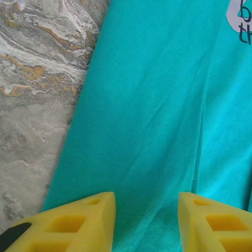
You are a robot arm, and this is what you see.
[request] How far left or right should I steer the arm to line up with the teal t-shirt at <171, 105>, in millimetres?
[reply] 15mm to the right
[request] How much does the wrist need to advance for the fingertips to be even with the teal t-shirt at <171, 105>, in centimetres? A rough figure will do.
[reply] 4cm
